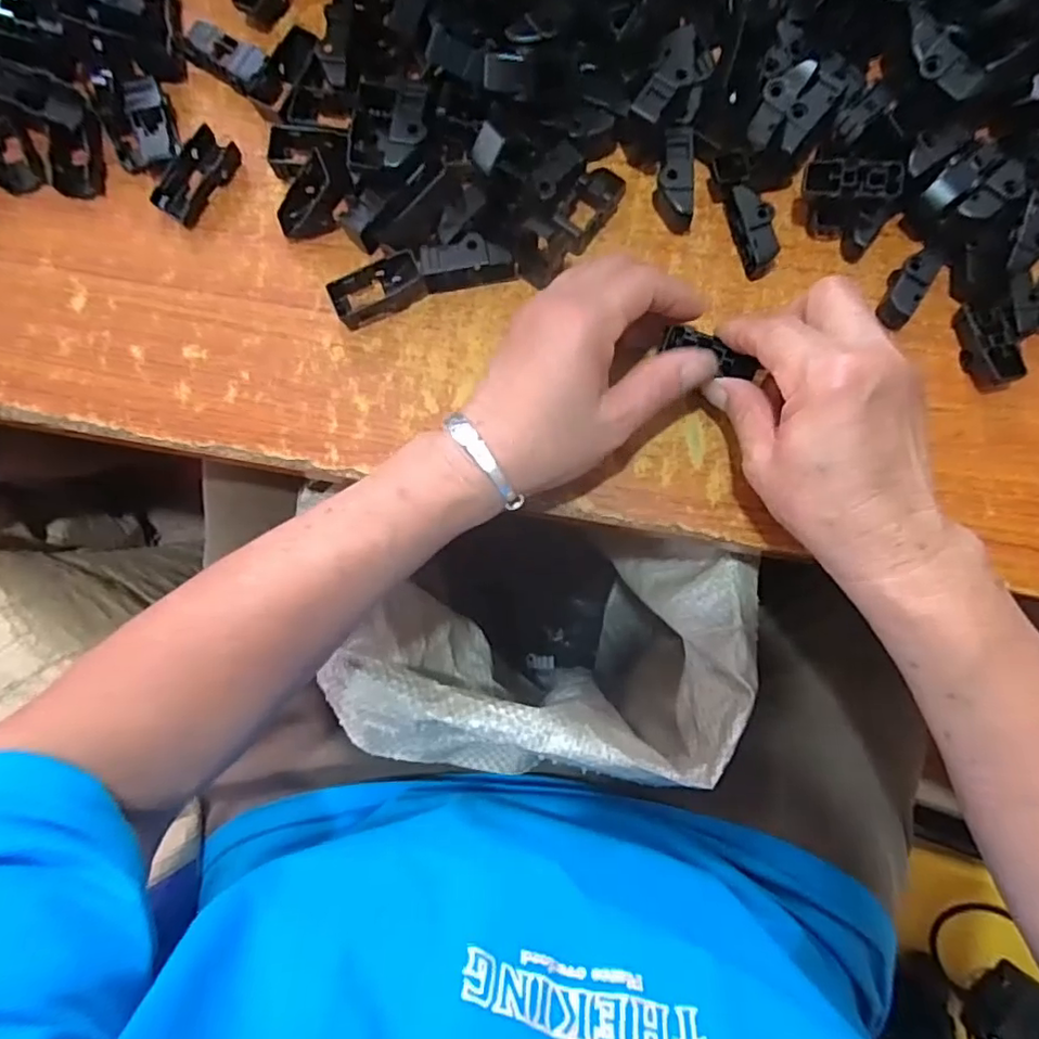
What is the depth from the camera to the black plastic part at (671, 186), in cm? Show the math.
Opposite edges: (674, 126), (674, 233)
Actual size parallel to the image plane ≈ 5.8 cm
Size in pixels = 233 − 126 = 107 px
Focal length ≈ 650 px
Distance from the camera = focal length × actual size ÷ size in pixels = 650 × 5.8 ÷ 107 = 35.2 cm
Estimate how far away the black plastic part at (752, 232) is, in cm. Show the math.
Opposite edges: (738, 183), (763, 276)
Actual size parallel to the image plane ≈ 5.2 cm
Size in pixels = √((763 − 738)² + (276 − 183)²) = 96 px
Distance from the camera = focal length × actual size ÷ size in pixels = 650 × 5.2 ÷ 96 = 35.2 cm
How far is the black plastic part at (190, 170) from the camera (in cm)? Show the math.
Opposite edges: (233, 141), (175, 220)
Actual size parallel to the image plane ≈ 5.6 cm
Size in pixels = √((233 − 175)² + (220 − 141)²) = 98 px
Distance from the camera = focal length × actual size ÷ size in pixels = 650 × 5.6 ÷ 98 = 37.1 cm
